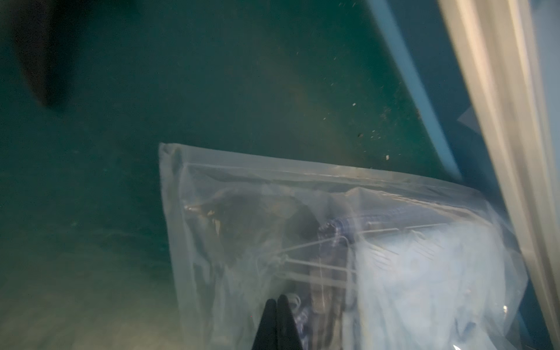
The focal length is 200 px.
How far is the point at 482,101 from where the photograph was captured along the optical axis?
15.2cm

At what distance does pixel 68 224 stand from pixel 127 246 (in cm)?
2.5

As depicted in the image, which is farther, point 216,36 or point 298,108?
point 298,108

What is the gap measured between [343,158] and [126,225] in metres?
0.153

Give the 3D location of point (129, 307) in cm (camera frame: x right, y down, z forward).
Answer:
(-7.8, 6.4, 10.3)

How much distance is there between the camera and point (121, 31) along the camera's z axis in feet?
0.309

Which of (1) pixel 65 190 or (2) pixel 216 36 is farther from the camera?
(2) pixel 216 36

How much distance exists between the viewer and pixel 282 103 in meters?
0.138

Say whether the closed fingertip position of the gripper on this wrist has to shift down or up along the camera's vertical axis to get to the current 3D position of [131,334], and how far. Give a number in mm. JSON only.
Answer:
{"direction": "down", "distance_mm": 28}

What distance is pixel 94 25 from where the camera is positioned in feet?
0.292

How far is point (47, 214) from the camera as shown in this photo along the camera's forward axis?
8.7 centimetres

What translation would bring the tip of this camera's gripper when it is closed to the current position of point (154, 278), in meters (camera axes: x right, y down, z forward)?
(-0.069, 0.002, 0.013)

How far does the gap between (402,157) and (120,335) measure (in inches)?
10.01

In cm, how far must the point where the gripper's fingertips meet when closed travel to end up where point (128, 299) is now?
7.9

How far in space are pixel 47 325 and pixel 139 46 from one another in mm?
127

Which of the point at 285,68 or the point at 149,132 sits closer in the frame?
the point at 149,132

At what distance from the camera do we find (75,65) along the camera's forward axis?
8.7 centimetres

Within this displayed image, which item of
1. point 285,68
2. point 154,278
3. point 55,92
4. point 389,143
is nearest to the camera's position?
point 55,92

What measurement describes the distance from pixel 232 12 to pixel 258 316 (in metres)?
0.182

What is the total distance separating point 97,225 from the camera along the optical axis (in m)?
0.095

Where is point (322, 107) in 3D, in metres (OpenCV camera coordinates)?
(0.035, -0.051, 0.155)

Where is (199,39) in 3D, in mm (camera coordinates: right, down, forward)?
(-45, -73, 111)

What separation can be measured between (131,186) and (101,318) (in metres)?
0.062

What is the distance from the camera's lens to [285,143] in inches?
5.52

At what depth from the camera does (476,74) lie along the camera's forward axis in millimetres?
143

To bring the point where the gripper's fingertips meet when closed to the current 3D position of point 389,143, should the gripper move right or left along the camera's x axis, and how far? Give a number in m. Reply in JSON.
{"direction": "right", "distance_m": 0.111}

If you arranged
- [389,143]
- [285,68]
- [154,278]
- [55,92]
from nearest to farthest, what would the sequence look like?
[55,92], [154,278], [285,68], [389,143]
